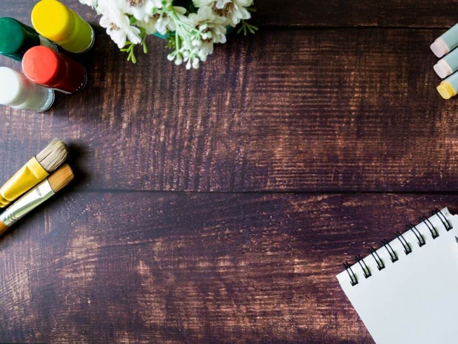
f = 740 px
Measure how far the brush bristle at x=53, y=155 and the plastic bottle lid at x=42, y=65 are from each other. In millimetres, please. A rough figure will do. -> 57mm
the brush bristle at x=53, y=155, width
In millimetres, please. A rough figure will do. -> 13mm
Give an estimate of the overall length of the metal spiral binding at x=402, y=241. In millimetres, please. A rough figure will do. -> 65mm
